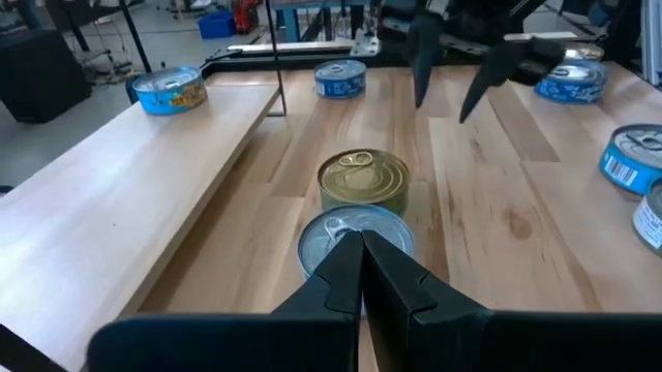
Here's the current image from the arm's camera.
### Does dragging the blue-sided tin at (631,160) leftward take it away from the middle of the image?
no

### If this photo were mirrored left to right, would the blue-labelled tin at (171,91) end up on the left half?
no

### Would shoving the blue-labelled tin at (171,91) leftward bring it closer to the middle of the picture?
no

